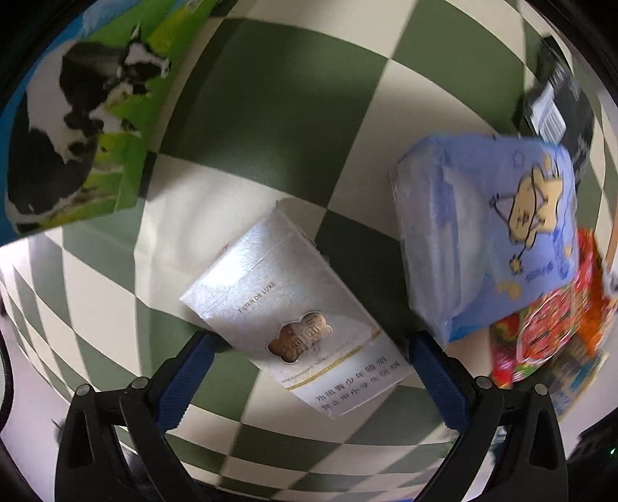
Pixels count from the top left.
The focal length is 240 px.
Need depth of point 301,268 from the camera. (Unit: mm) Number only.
79
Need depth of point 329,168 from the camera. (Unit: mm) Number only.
74
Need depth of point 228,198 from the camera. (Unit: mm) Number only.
76
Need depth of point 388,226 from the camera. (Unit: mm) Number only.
81
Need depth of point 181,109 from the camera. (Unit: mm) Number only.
63
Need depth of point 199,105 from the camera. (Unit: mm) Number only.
63
